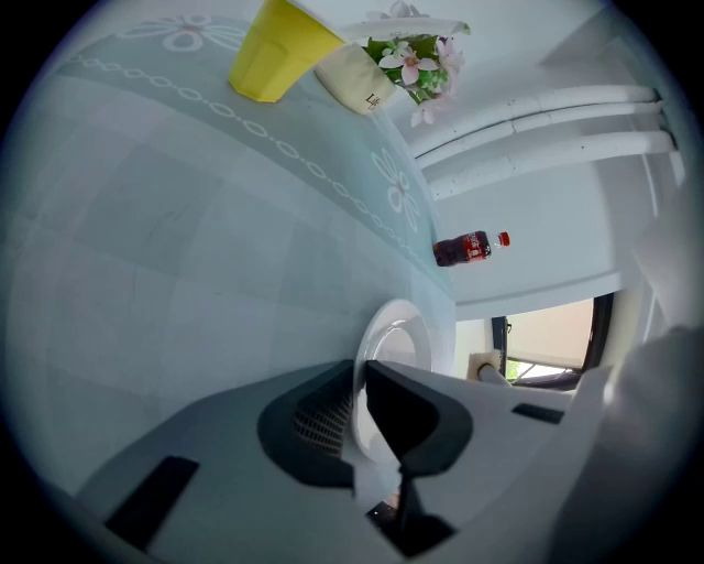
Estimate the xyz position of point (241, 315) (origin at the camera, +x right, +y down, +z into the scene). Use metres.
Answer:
(-0.050, 0.015, 0.065)

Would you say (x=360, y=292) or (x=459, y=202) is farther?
(x=459, y=202)

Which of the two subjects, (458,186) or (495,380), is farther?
(458,186)

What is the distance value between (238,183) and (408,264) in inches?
7.98

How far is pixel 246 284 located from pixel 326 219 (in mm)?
72

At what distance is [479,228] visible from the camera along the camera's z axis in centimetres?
61.0

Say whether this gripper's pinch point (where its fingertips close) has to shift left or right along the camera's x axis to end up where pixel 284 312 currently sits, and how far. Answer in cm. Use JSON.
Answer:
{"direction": "left", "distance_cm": 4.4}

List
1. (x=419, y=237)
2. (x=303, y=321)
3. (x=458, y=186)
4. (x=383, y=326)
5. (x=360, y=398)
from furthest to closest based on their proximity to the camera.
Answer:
(x=458, y=186)
(x=419, y=237)
(x=383, y=326)
(x=360, y=398)
(x=303, y=321)

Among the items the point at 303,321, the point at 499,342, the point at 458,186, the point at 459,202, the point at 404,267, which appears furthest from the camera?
the point at 499,342

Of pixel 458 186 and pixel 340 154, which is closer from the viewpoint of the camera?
pixel 340 154

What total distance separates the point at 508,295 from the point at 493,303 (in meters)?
0.086

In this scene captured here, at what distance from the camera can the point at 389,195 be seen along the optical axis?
0.710ft

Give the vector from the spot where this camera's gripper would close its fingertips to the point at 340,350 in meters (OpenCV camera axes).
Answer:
(-0.017, -0.008, -0.004)

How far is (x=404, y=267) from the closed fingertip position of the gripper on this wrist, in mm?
132

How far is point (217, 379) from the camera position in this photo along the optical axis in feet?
0.168

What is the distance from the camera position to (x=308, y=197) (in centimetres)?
10.6

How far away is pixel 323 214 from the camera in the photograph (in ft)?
0.377

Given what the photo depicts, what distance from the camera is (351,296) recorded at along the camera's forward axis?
0.122m

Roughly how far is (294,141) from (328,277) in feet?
0.364

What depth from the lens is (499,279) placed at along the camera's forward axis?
64.5cm

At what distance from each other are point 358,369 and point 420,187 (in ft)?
1.532

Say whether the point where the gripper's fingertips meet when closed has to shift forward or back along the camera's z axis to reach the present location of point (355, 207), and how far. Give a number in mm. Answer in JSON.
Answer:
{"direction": "forward", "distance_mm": 38}

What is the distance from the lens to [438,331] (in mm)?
280

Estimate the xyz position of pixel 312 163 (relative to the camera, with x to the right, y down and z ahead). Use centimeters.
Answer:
(-3.3, -9.6, 11.5)

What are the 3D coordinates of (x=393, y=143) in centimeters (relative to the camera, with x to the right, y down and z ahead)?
(9.0, -31.7, 30.9)

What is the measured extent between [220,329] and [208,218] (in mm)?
50

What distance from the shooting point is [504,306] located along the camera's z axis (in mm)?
658
